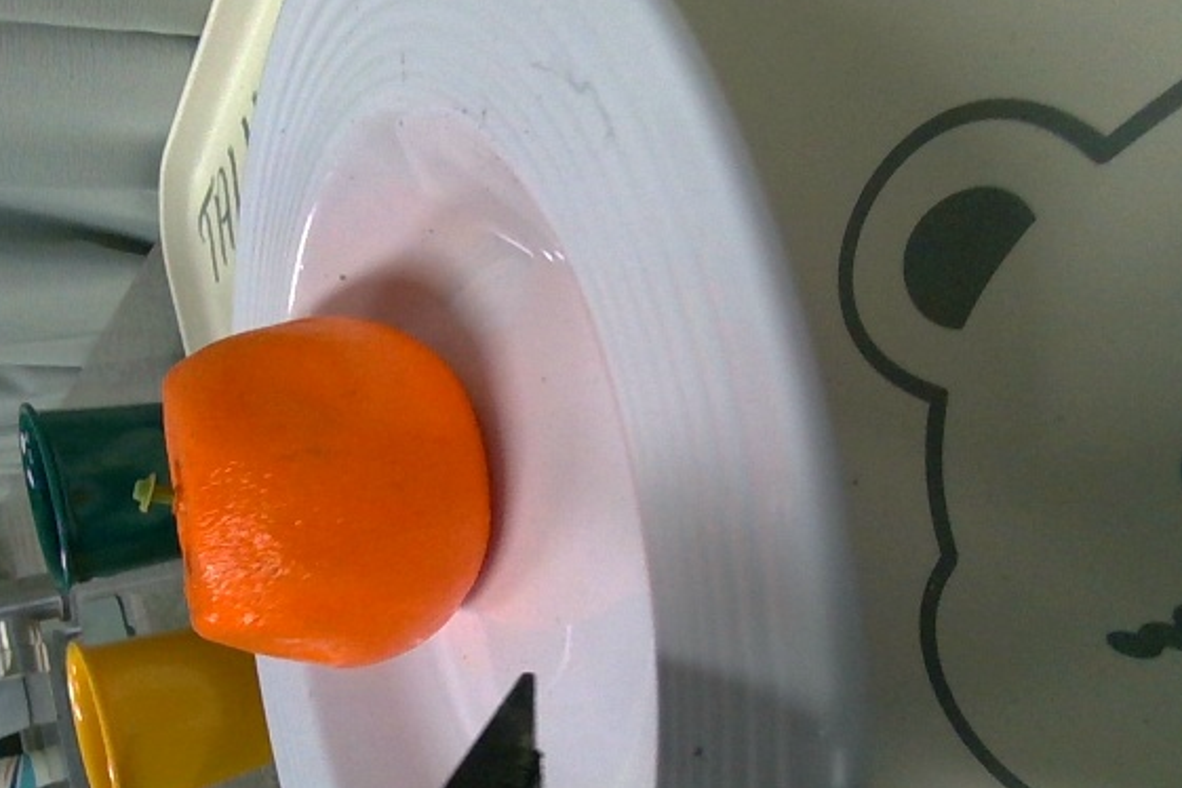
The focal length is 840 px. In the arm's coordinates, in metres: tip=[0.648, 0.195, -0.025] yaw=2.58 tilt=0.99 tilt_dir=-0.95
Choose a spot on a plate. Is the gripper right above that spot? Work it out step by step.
Plate: pixel (677, 584)
Where the gripper would land: (807, 631)
Gap right in the image ≈ 0.018 m (as if seen from straight overhead; perspective puts the point's pixel left of the landing spot)
Gap up in the image ≈ 0.020 m
Image right, in the arm's axes = (cos(yaw), sin(yaw)) = (cos(2.58), sin(2.58)) = (-0.846, 0.533)
Image up, in the arm's axes = (-sin(yaw), cos(yaw)) = (-0.533, -0.846)
Move = gap right × image right + gap up × image up = 0.018 × (-0.846, 0.533) + 0.020 × (-0.533, -0.846) = (-0.026, -0.007) m
Target = tip + move = (0.648, 0.195) + (-0.026, -0.007) = (0.622, 0.188) m
Length of the move = √((-0.026)² + (-0.007)²) = 0.027 m
Lined up (within 0.02 m)? 0.027 ≥ 0.02, so no
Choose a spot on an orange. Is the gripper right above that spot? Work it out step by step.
Orange: pixel (321, 437)
Where the gripper would land: (807, 631)
Gap right in the image ≈ -0.074 m
Gap up in the image ≈ 0.023 m
Image right, in the arm's axes = (cos(yaw), sin(yaw)) = (cos(2.58), sin(2.58)) = (-0.846, 0.533)
Image up, in the arm's axes = (-sin(yaw), cos(yaw)) = (-0.533, -0.846)
Move = gap right × image right + gap up × image up = -0.074 × (-0.846, 0.533) + 0.023 × (-0.533, -0.846) = (0.050, -0.059) m
Target = tip + move = (0.648, 0.195) + (0.050, -0.059) = (0.698, 0.136) m
Length of the move = √(0.050² + (-0.059)²) = 0.077 m
Lined up (within 0.02 m)? 0.077 ≥ 0.02, so no
